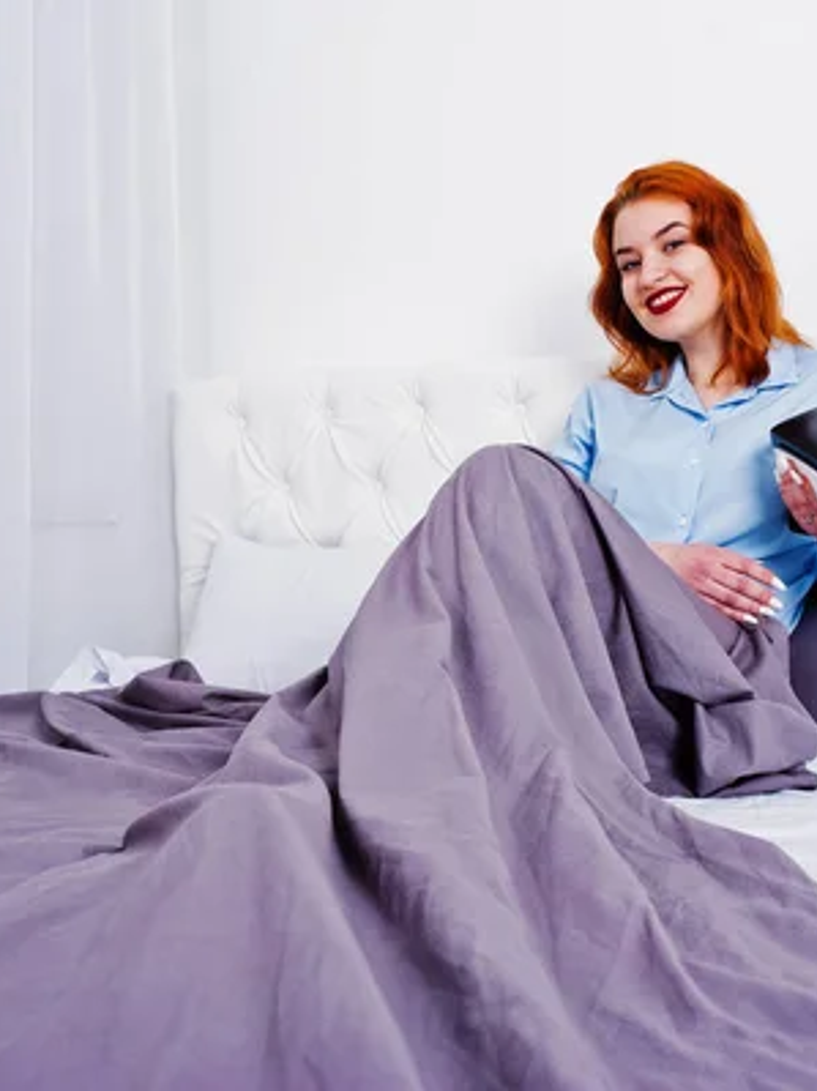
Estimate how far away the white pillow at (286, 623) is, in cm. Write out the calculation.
Endpoints: (183, 656), (388, 548)
Actual size ~ 32.9 cm
Size in the image = sqrt((388 - 183)**2 + (656 - 548)**2) = 232 px
Focal length ~ 1240 px
Depth = focal length * actual size / size in the image = 1240 * 32.9 / 232 = 175.8 cm
